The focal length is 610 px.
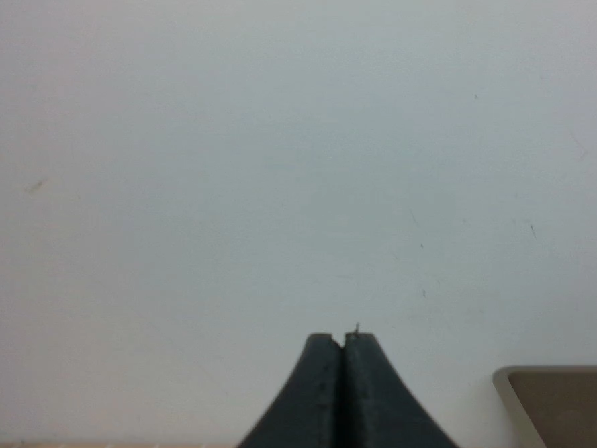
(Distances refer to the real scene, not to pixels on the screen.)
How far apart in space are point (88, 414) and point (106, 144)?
26.8cm

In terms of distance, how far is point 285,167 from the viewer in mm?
530

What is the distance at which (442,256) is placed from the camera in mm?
554

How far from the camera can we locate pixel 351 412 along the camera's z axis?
9.1 cm

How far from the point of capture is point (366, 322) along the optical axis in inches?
22.56

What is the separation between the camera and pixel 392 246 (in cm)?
55.2

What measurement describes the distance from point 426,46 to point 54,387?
18.28 inches

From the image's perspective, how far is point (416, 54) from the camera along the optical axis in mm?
489

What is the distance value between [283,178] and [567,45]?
0.263 m

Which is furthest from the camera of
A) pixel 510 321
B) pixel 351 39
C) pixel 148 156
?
pixel 510 321

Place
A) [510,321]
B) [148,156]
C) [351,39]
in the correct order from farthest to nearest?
[510,321] > [148,156] > [351,39]

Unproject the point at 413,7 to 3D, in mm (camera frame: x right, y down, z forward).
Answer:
(90, -170, 474)

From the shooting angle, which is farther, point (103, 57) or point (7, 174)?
point (7, 174)

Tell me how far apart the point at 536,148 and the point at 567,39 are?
0.302ft

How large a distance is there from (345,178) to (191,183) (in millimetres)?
135

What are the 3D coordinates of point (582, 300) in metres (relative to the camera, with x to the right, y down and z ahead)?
(0.268, 0.072, 0.562)

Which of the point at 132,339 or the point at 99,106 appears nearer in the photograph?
the point at 99,106

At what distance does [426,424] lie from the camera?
8.2 cm

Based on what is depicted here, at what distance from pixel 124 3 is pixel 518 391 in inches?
19.15

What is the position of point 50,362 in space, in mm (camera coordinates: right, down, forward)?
(-235, 132, 591)

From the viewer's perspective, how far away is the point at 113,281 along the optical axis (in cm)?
57.0

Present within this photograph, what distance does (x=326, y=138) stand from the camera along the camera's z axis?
1.710 feet
